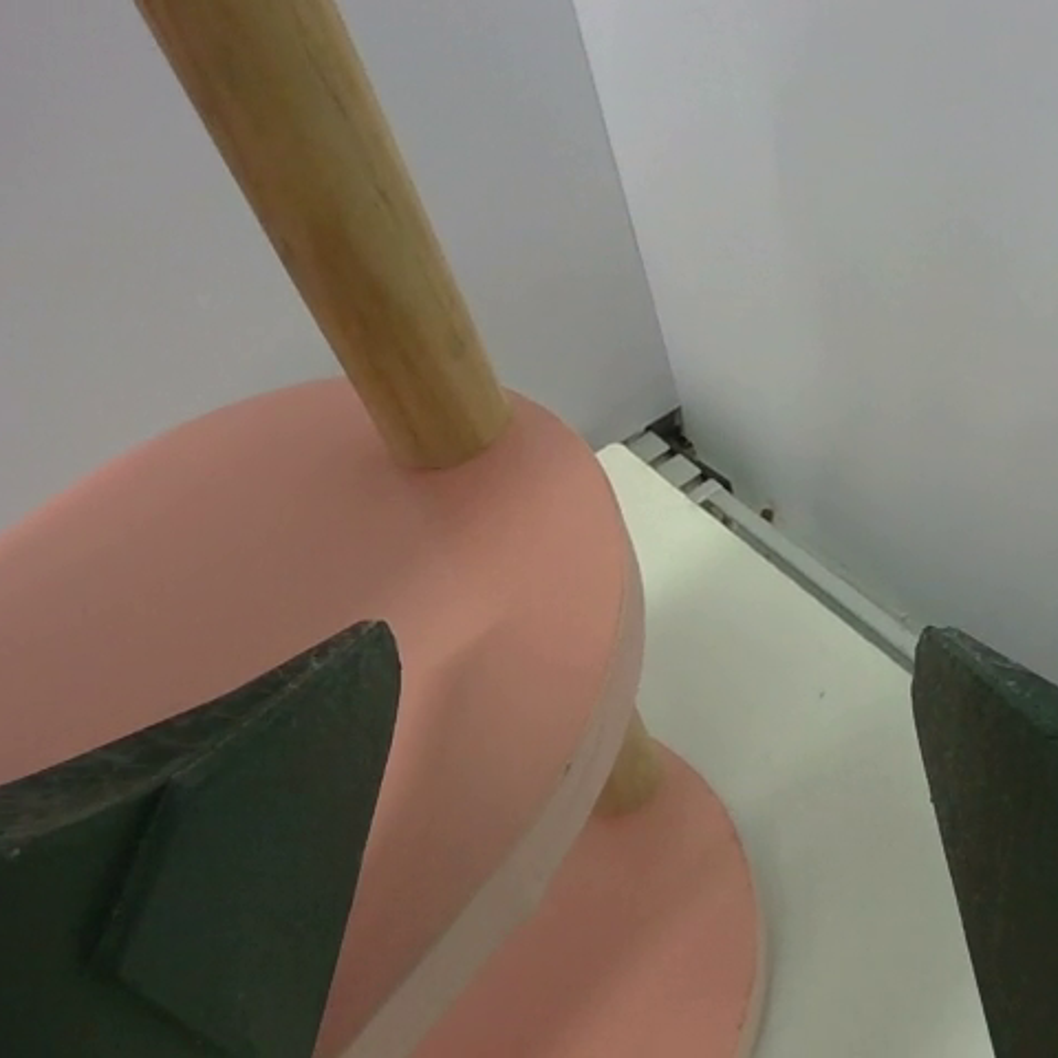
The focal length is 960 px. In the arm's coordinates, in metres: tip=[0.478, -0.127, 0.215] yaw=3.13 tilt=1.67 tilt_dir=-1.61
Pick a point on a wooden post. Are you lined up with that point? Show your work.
Wooden post: at (263, 54)
Where the gripper would land if it went straight down: (673, 695)
Error right in the image ≈ -0.045 m
Error up in the image ≈ 0.063 m
Image right, in the arm's axes = (cos(yaw), sin(yaw)) = (cos(3.13), sin(3.13)) = (-1.000, 0.012)
Image up, in the arm's axes = (-sin(yaw), cos(yaw)) = (-0.012, -1.000)
Move = error right · image right + error up · image up = -0.045 · (-1.000, 0.012) + 0.063 · (-0.012, -1.000) = (0.044, -0.064) m
Goal = tip + move = (0.478, -0.127) + (0.044, -0.064) = (0.522, -0.191) m
Distance to move = √(0.044² + (-0.064)²) = 0.078 m
Lined up (within 0.02 m)? 0.078 ≥ 0.02, so no
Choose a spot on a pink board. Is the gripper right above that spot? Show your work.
Pink board: at (250, 538)
Where the gripper would land if it went straight down: (673, 695)
Error right in the image ≈ -0.092 m
Error up in the image ≈ 0.051 m
Image right, in the arm's axes = (cos(yaw), sin(yaw)) = (cos(3.13), sin(3.13)) = (-1.000, 0.012)
Image up, in the arm's axes = (-sin(yaw), cos(yaw)) = (-0.012, -1.000)
Move = error right · image right + error up · image up = -0.092 · (-1.000, 0.012) + 0.051 · (-0.012, -1.000) = (0.091, -0.052) m
Goal = tip + move = (0.478, -0.127) + (0.091, -0.052) = (0.569, -0.179) m
Distance to move = √(0.091² + (-0.052)²) = 0.105 m
Lined up (within 0.02 m)? 0.105 ≥ 0.02, so no
